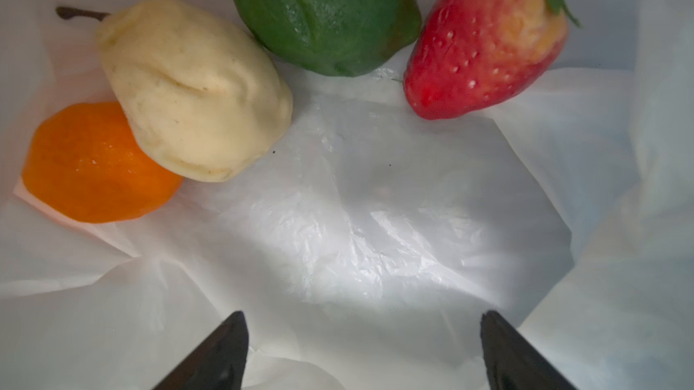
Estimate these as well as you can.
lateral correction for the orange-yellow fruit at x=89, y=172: Left
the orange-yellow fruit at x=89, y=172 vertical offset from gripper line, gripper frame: Up by 26 millimetres
